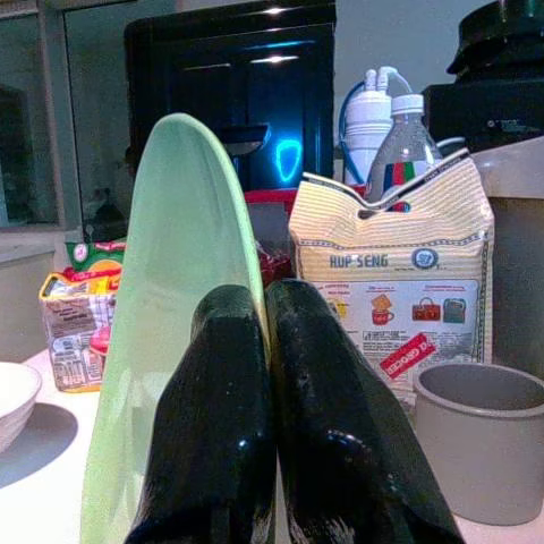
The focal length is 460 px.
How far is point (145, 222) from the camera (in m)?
0.218
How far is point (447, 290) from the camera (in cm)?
34.2
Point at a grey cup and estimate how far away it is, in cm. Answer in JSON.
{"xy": [482, 435], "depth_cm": 28.1}
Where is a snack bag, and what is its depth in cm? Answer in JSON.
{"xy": [391, 273], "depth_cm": 35.1}
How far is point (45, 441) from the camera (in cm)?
42.1
